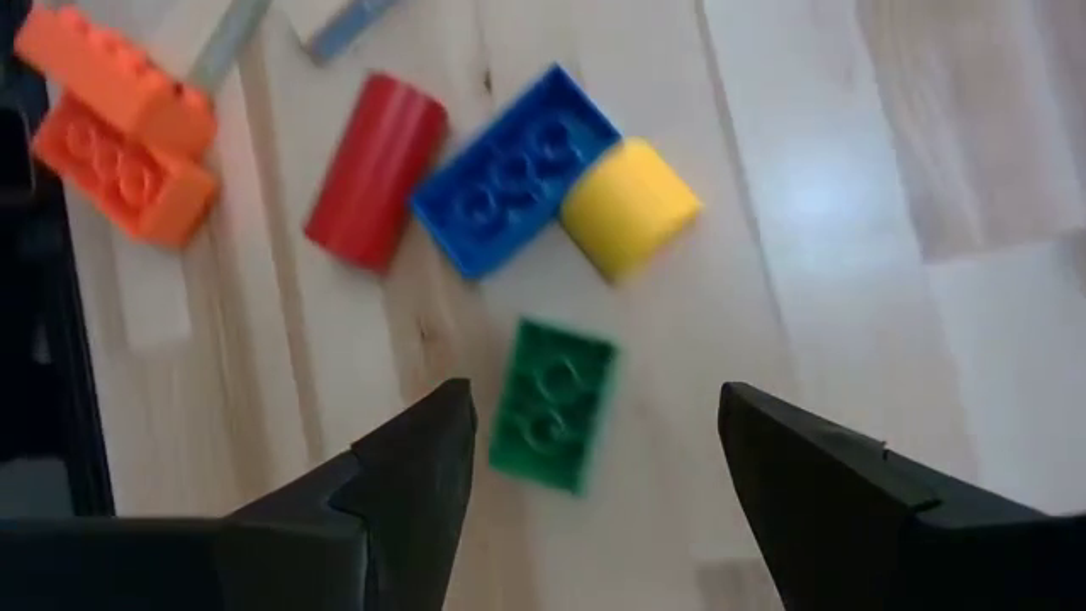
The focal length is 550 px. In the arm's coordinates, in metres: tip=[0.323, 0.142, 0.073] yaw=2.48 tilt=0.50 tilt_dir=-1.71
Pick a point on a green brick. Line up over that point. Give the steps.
Green brick: at (552, 404)
Going straight down, the gripper lands at: (642, 380)
Offset right in the picture ≈ -0.025 m
Offset up in the picture ≈ -0.007 m
Picture right, in the arm's axes = (cos(yaw), sin(yaw)) = (cos(2.48), sin(2.48)) = (-0.789, 0.614)
Picture up, in the arm's axes = (-sin(yaw), cos(yaw)) = (-0.614, -0.789)
Move = offset right · picture right + offset up · picture up = -0.025 · (-0.789, 0.614) + (-0.007) · (-0.614, -0.789) = (0.024, -0.010) m
Goal = tip + move = (0.323, 0.142) + (0.024, -0.010) = (0.347, 0.132) m
Distance to move = √(0.024² + (-0.010)²) = 0.026 m
Already lined up (within 0.02 m)? 0.026 ≥ 0.02, so no
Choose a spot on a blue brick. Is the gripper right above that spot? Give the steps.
Blue brick: at (516, 170)
Going straight down, the gripper lands at: (642, 380)
Offset right in the picture ≈ -0.035 m
Offset up in the picture ≈ 0.065 m
Picture right, in the arm's axes = (cos(yaw), sin(yaw)) = (cos(2.48), sin(2.48)) = (-0.789, 0.614)
Picture up, in the arm's axes = (-sin(yaw), cos(yaw)) = (-0.614, -0.789)
Move = offset right · picture right + offset up · picture up = -0.035 · (-0.789, 0.614) + 0.065 · (-0.614, -0.789) = (-0.012, -0.073) m
Goal = tip + move = (0.323, 0.142) + (-0.012, -0.073) = (0.311, 0.069) m
Distance to move = √((-0.012)² + (-0.073)²) = 0.074 m
Lined up (within 0.02 m)? 0.074 ≥ 0.02, so no
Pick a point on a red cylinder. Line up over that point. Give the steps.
Red cylinder: at (375, 167)
Going straight down, the gripper lands at: (642, 380)
Offset right in the picture ≈ -0.081 m
Offset up in the picture ≈ 0.068 m
Picture right, in the arm's axes = (cos(yaw), sin(yaw)) = (cos(2.48), sin(2.48)) = (-0.789, 0.614)
Picture up, in the arm's axes = (-sin(yaw), cos(yaw)) = (-0.614, -0.789)
Move = offset right · picture right + offset up · picture up = -0.081 · (-0.789, 0.614) + 0.068 · (-0.614, -0.789) = (0.022, -0.103) m
Goal = tip + move = (0.323, 0.142) + (0.022, -0.103) = (0.345, 0.039) m
Distance to move = √(0.022² + (-0.103)²) = 0.105 m
Already lined up (within 0.02 m)? 0.105 ≥ 0.02, so no
